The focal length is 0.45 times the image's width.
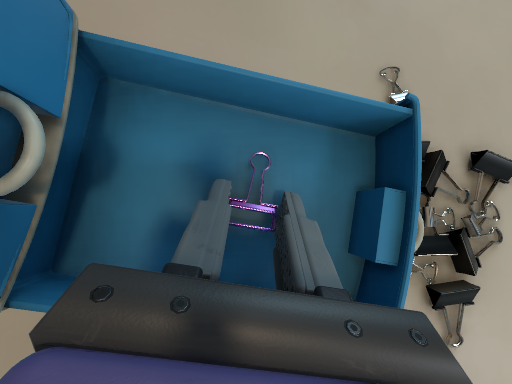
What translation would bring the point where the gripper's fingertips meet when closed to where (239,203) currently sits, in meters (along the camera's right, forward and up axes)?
(-0.009, 0.002, 0.001)

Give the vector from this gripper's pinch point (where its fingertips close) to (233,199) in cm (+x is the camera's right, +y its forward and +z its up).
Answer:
(-1.3, 0.0, 0.3)

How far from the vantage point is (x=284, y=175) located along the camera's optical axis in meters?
0.175

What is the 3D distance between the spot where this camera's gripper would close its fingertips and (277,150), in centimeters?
4.8

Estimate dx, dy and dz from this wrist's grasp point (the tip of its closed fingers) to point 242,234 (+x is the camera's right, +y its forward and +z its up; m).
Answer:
(-0.008, 0.015, -0.022)

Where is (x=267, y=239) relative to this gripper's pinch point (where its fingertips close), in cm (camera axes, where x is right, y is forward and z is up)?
(1.0, 1.6, -2.5)

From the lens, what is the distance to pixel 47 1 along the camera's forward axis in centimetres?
10.4

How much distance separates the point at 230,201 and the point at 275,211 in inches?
1.18

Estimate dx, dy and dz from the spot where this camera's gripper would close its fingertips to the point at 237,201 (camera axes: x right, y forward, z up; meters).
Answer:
(-0.010, 0.001, 0.002)

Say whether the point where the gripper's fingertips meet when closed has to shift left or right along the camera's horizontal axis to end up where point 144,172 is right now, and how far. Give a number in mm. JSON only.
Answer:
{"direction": "left", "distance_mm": 75}

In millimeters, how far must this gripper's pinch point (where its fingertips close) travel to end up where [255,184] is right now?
23

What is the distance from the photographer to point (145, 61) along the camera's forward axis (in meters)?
0.140

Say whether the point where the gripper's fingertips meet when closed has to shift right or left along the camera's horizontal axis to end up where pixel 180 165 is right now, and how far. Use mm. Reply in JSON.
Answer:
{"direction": "left", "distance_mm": 51}

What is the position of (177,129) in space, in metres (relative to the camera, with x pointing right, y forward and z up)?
(-0.055, 0.169, 0.044)

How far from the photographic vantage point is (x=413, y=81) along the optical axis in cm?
25.5

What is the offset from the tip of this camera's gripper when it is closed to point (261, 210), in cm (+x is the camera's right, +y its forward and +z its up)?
(0.5, 0.1, -0.4)

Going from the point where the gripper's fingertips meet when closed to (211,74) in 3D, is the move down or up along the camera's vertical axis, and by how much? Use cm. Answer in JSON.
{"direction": "up", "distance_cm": 7.8}

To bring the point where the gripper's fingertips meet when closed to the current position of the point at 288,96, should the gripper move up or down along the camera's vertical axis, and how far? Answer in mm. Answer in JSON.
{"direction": "up", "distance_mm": 68}
